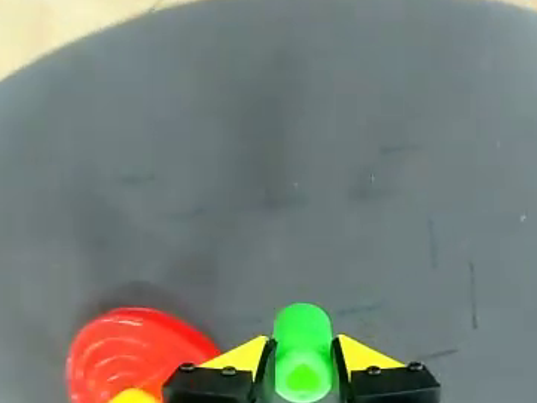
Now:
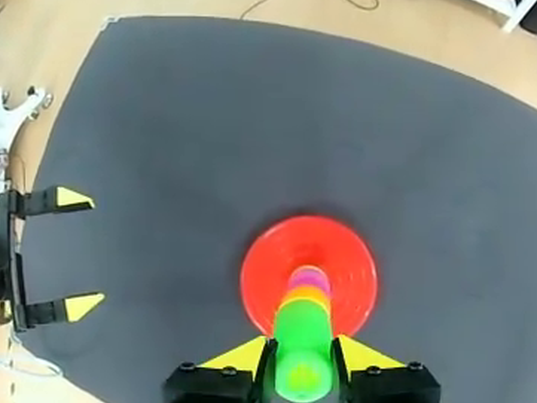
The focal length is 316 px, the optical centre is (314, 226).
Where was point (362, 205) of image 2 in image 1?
[169, 268]
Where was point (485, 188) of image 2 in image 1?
[388, 151]
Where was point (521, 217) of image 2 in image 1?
[478, 180]
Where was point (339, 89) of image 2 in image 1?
[110, 100]
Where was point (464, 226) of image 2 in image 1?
[364, 240]
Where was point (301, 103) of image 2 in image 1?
[71, 144]
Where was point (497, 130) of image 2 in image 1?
[383, 42]
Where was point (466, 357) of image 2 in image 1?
out of view
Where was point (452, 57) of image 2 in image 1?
hidden
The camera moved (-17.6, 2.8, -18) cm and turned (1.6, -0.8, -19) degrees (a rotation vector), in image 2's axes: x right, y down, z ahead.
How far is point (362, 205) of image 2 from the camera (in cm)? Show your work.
Match in image 1: (169, 268)
Lens distortion: too large to triangulate
Estimated depth ≈ 40.5 cm
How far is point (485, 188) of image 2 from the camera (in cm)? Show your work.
Match in image 1: (388, 151)
Lens distortion: too large to triangulate
Estimated depth ≈ 40.9 cm
